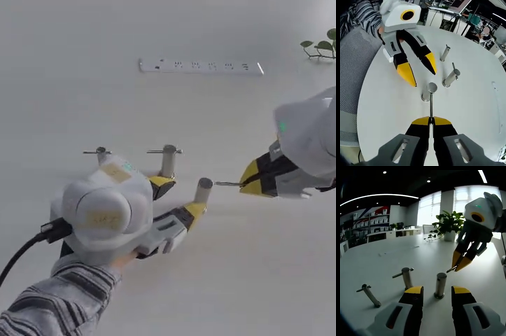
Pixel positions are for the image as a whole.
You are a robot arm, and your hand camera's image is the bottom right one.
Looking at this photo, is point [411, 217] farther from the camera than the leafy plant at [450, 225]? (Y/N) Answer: Y
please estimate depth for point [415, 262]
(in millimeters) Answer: 320
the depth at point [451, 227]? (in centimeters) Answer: 67.1
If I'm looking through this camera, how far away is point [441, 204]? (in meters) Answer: 2.509
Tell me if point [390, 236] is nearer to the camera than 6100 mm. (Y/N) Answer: Y
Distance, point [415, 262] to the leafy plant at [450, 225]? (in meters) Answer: 0.588
